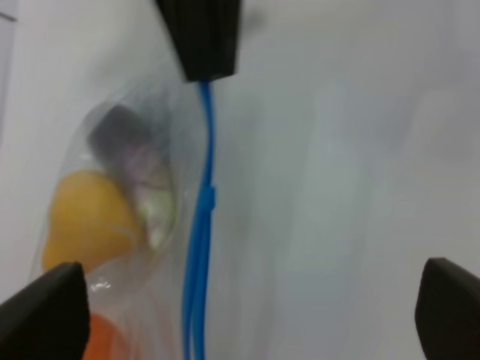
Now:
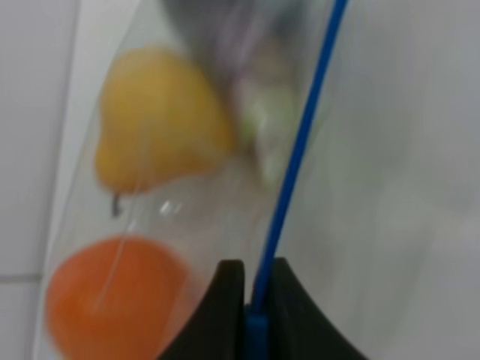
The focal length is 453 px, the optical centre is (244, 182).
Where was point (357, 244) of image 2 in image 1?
[230, 297]
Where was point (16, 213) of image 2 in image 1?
out of view
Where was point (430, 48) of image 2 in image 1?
[250, 177]
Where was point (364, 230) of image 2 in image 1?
[233, 287]
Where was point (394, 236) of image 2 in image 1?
[250, 287]
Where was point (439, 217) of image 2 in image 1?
[270, 271]
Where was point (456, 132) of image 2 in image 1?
[270, 221]
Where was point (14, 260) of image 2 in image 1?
out of view
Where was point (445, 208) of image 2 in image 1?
[272, 265]
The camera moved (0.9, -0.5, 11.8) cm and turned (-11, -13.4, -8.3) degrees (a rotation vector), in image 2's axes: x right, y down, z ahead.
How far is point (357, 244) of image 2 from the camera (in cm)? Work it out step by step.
Same point in image 1: (230, 297)
Lens distortion: small
Corrected for the turn = (230, 297) rotated by (11, 13.4, 8.3) degrees = (326, 213)
Parallax in x = 326 - 357 = -31 px
Pixels from centre = 326 - 244 = 82 px
Depth = (focal length × move right - pixels from centre × move ahead) / parallax = (453 × 0.9 - 82 × 11.8) / (-31) = (407.7 - 967.6) / (-31) = -559.9 / (-31) = 18.1 cm
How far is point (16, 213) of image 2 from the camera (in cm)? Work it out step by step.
Same point in image 1: out of view, so can't triangulate
Estimated depth ≈ 41.0 cm
